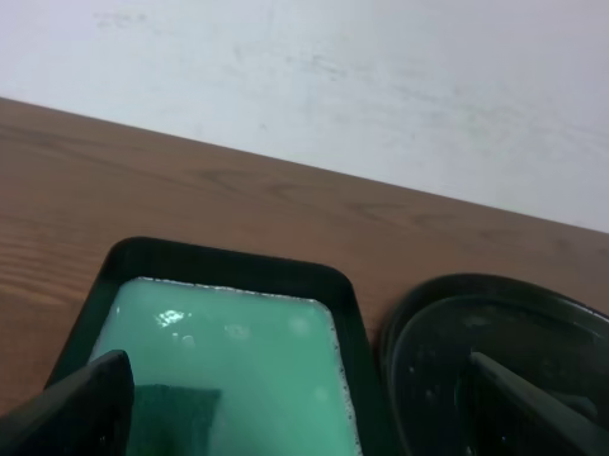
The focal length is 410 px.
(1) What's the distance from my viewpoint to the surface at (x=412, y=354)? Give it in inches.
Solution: 13.3 inches
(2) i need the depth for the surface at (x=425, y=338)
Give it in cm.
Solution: 35.5 centimetres
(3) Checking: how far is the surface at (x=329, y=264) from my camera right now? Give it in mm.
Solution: 420 millimetres
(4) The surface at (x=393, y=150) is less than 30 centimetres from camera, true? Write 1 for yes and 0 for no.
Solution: 0
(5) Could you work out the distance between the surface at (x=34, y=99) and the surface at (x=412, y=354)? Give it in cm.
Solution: 55.9 centimetres
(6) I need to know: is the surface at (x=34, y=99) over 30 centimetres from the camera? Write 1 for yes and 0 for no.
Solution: 1
